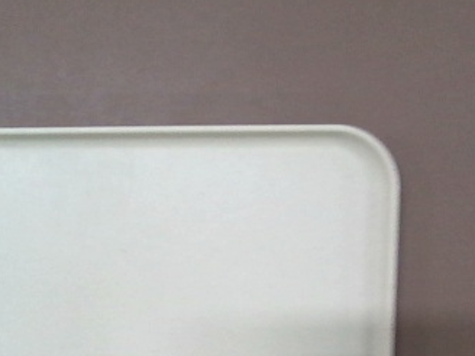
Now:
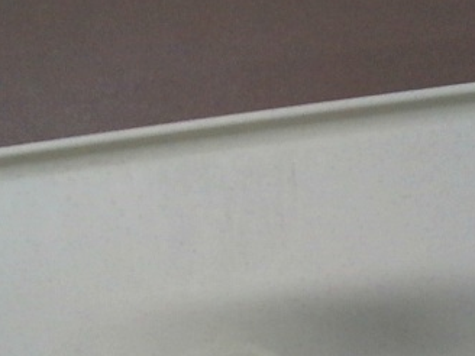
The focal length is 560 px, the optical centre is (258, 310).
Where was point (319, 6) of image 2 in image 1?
[162, 61]
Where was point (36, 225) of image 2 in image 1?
out of view
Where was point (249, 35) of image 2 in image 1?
[115, 74]
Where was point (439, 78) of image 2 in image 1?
[236, 118]
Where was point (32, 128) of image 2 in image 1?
out of view
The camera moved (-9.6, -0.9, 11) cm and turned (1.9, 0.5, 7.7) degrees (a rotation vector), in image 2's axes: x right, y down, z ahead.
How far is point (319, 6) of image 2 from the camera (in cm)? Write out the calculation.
Match in image 1: (162, 61)
Lens distortion: small
Corrected for the turn = (162, 61) rotated by (-1.9, -0.5, -7.7) degrees = (127, 98)
Shift in x = 127 - 319 = -192 px
Pixels from centre = 127 - 258 = -131 px
Depth = (focal length * move right - pixels from centre * move ahead) / shift = (560 * (-9.6) - (-131) * 11) / (-192) = (-5376 - (-1441)) / (-192) = -3935 / (-192) = 20.5 cm
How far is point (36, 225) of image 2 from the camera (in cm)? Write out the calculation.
Match in image 1: out of view, so can't triangulate
Estimated depth ≈ 21.2 cm
